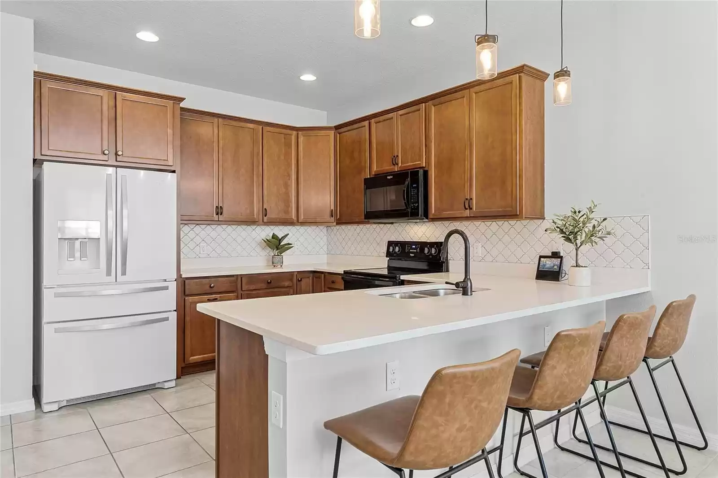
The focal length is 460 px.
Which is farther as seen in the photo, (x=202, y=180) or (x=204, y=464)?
(x=202, y=180)

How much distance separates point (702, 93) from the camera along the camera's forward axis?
2.67m

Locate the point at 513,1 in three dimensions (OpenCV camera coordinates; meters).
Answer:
(0.97, -1.48, 2.89)

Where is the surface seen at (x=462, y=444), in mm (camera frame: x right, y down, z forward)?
(304, 603, 1359)

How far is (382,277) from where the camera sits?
12.7 feet

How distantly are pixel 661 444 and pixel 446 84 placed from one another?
123 inches

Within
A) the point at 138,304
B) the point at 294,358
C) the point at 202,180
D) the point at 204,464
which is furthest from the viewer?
the point at 202,180

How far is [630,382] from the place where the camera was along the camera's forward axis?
2.41 metres

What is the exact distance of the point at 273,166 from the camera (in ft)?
15.5

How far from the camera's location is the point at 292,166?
484 centimetres

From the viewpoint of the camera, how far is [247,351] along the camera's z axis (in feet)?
5.84

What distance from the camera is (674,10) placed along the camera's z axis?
277 centimetres

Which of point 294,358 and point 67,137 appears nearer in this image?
point 294,358

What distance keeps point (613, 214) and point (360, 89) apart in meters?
2.62

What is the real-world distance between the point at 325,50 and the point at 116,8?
4.75ft

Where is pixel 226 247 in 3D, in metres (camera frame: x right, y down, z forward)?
(-1.36, 0.08, 4.73)

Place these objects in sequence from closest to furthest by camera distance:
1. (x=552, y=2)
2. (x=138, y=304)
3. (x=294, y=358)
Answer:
(x=294, y=358)
(x=552, y=2)
(x=138, y=304)

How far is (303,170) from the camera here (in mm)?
4844

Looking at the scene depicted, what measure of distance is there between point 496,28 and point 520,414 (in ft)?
8.28

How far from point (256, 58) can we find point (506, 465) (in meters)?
3.39

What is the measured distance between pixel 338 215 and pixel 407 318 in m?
3.30

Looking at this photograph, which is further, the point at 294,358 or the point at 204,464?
the point at 204,464

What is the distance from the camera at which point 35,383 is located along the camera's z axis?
136 inches
